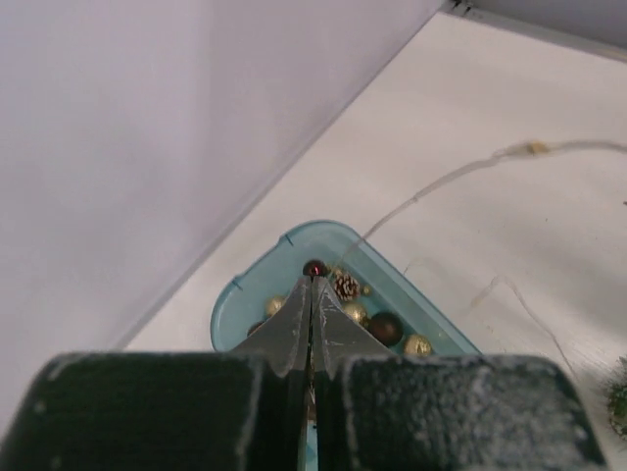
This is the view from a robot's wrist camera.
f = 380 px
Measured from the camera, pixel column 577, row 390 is 0.449m away.
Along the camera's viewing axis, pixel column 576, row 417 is 0.031m out.
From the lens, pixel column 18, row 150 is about 0.408m away.
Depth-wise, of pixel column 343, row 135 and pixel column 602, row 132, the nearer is pixel column 602, row 132.
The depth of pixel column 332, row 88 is 0.703m.
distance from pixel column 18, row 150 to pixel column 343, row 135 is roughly 0.490m
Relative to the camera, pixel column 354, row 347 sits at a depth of 0.081m.
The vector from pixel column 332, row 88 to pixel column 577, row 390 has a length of 0.591m.
